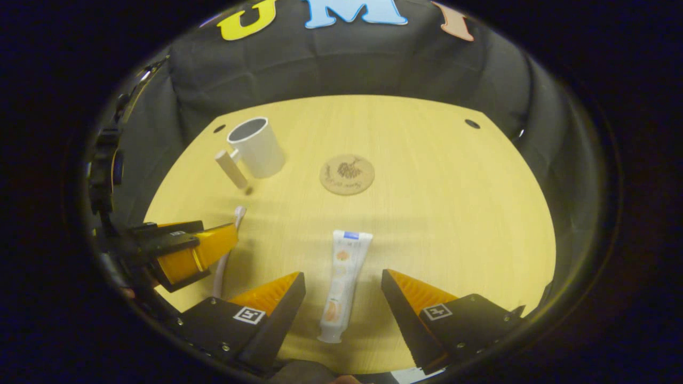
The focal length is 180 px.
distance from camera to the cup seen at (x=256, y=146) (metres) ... 0.234
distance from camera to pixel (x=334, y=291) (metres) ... 0.174
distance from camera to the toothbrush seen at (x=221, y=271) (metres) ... 0.193
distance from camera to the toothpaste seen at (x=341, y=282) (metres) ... 0.180
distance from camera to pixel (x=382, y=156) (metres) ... 0.315
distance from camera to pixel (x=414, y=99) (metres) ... 0.477
